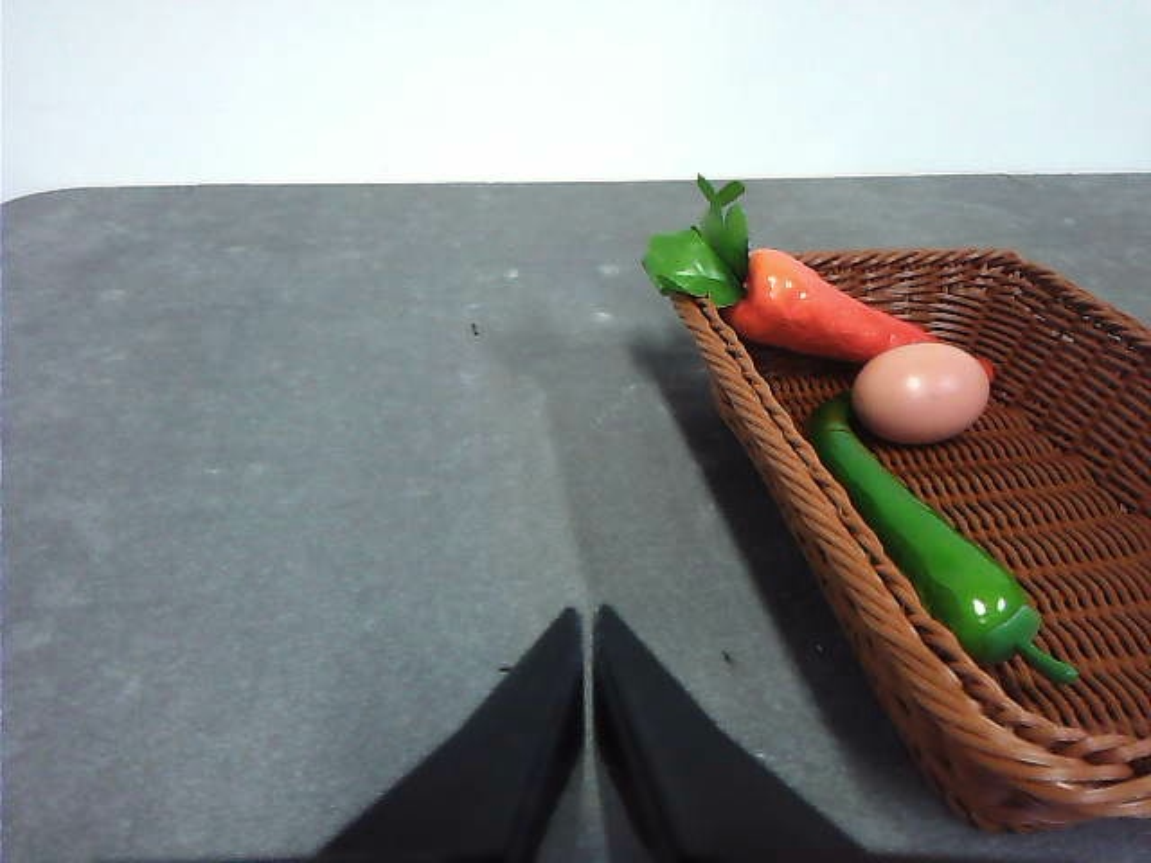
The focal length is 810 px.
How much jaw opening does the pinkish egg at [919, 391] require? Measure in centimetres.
5.7cm
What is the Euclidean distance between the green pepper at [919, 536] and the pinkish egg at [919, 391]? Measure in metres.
0.099m
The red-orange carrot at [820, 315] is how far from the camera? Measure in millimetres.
375mm
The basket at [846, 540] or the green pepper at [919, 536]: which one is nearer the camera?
the basket
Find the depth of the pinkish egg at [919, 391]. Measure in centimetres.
34.4cm
